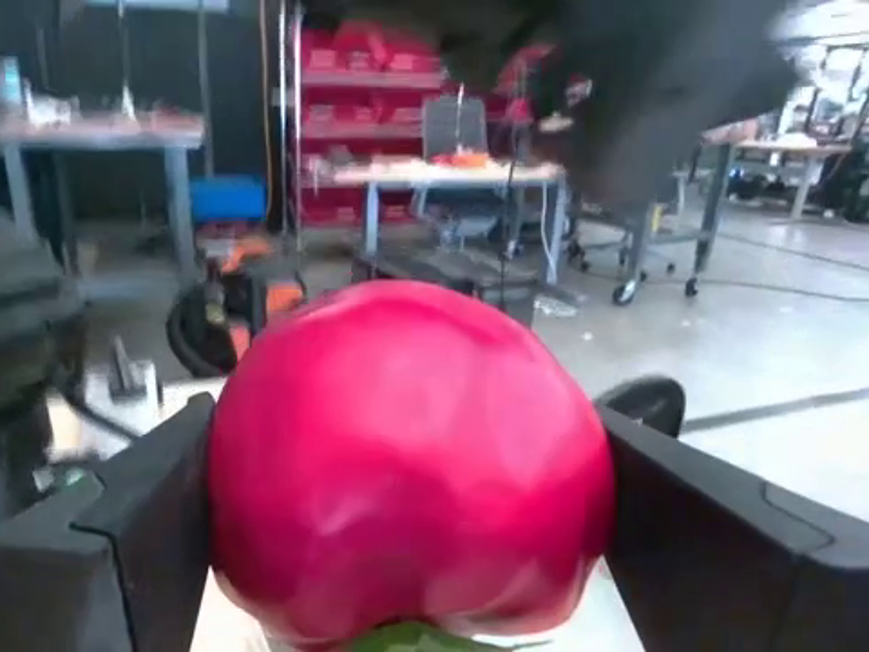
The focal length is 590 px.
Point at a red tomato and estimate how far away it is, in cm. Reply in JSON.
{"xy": [411, 480], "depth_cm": 7.3}
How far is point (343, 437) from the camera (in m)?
0.074
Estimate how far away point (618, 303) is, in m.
3.396
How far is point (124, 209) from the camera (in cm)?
331.7
